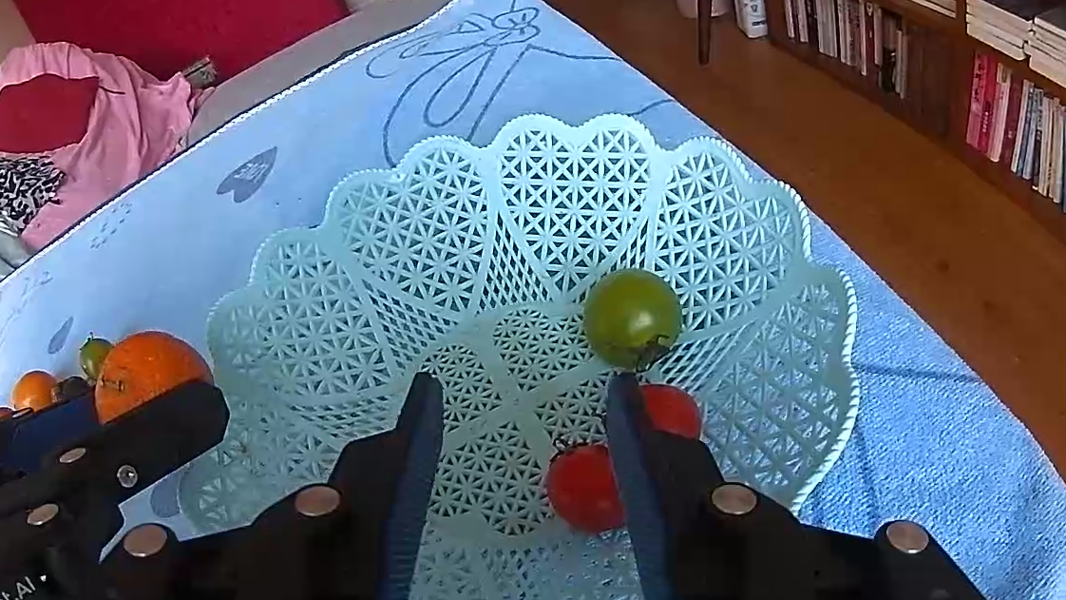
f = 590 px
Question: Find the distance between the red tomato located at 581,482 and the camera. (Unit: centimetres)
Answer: ~15.8 centimetres

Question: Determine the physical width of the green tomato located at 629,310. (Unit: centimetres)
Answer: ~3.5 centimetres

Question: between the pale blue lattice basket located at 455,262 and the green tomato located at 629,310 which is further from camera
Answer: the pale blue lattice basket

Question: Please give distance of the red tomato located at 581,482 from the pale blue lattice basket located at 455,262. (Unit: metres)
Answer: ~0.125 metres

